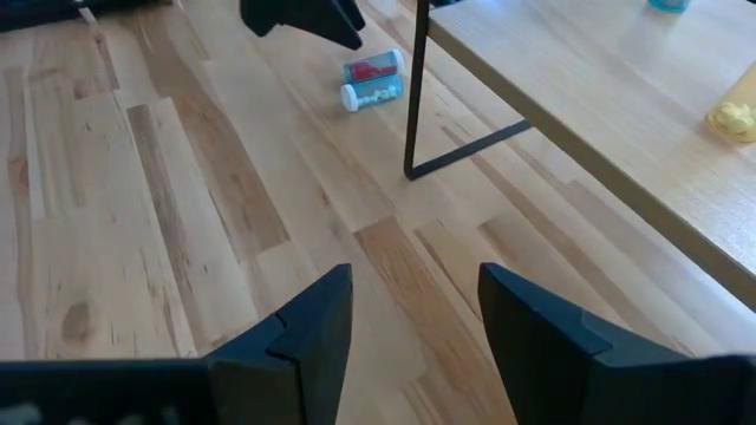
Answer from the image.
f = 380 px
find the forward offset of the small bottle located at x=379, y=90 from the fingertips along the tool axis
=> Something like 0.33 m.
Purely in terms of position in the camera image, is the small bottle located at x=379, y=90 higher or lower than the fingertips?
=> In the camera image, the small bottle located at x=379, y=90 appears higher than the fingertips.
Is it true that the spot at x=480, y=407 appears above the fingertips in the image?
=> No.
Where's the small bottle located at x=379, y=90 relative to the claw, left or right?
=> Going by the photo, left.
